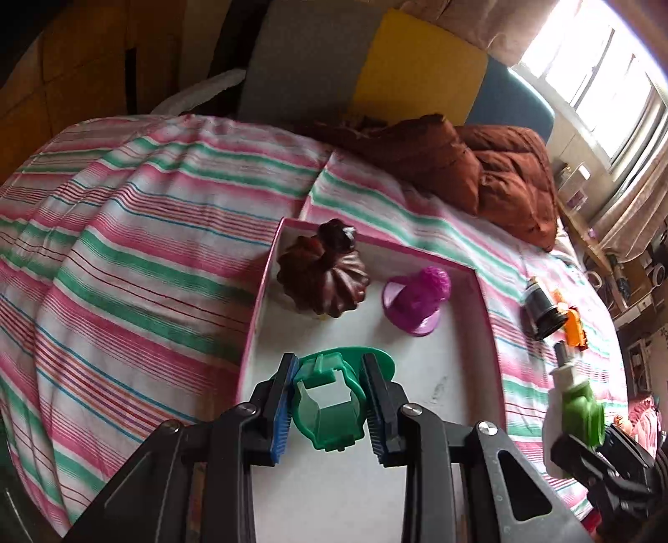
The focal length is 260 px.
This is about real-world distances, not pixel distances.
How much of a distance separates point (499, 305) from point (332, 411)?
0.845ft

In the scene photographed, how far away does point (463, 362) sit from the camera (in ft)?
0.64

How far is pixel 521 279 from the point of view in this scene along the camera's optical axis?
30.6 centimetres

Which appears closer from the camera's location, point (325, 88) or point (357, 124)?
point (357, 124)

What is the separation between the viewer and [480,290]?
0.21 meters

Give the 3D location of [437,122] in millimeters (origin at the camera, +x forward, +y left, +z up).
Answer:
(257, -142, 220)

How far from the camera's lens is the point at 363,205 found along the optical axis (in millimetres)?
272

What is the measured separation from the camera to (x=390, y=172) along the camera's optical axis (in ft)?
1.07

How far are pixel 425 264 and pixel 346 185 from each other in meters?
0.14

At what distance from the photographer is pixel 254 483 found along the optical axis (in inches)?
4.60

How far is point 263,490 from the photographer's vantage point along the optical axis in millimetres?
116

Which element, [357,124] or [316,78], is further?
[316,78]

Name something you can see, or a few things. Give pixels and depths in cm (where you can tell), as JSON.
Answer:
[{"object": "pink-rimmed tray", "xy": [267, 288]}, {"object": "dark brown ridged mould", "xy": [324, 280], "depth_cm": 16.0}]

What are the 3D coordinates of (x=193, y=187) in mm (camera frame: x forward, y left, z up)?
(232, 144, 112)

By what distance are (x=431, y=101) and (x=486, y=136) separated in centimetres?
29.4

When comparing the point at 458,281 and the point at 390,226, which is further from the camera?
the point at 390,226

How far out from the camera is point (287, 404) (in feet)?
0.29

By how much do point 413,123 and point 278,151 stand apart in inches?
7.38
